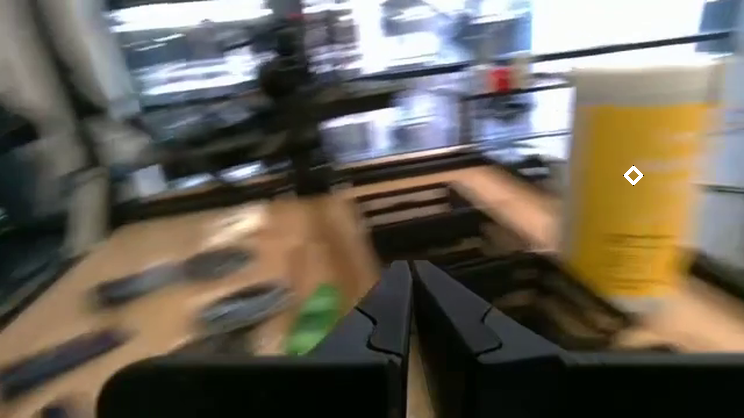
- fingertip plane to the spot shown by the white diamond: 0.19 m
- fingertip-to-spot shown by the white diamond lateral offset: right 0.18 m
